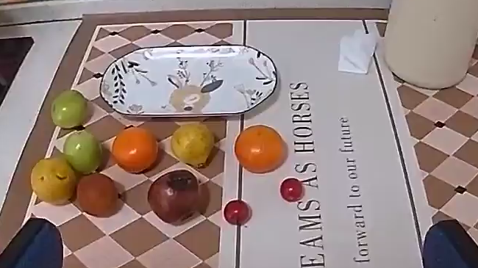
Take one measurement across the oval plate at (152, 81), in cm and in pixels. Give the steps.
Physical span ≈ 28.2 cm
Edges: (100, 83), (277, 79)
Span in the image = √((277 − 100)² + (83 − 79)²) = 177 px
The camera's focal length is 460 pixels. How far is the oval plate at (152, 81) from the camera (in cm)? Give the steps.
Distance = focal length × physical span ÷ span in the image = 460 × 28.2 ÷ 177 = 73.3 cm
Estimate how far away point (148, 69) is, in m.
0.750
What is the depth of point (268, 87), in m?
0.694
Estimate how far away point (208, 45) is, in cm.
80.2
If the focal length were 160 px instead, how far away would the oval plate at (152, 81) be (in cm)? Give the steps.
Distance = focal length × physical span ÷ span in the image = 160 × 28.2 ÷ 177 = 25.5 cm
